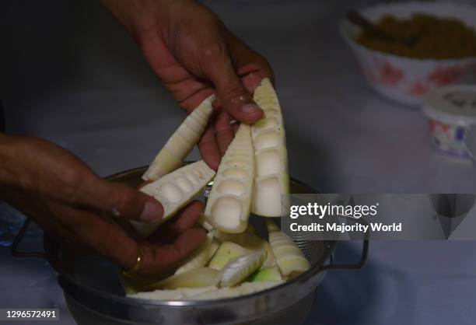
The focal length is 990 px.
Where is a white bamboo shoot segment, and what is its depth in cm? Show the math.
Position in the image: (270, 155)
Endpoints: (267, 78), (270, 215)
Size in the image = √((270 − 267)² + (215 − 78)²) = 137 px
Physical size ≈ 13.0 cm
Depth = focal length × physical size ÷ size in the image = 990 × 13.0 ÷ 137 = 93.9 cm
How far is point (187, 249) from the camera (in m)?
0.90
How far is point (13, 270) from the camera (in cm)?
106.1
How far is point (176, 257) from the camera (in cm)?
89.0
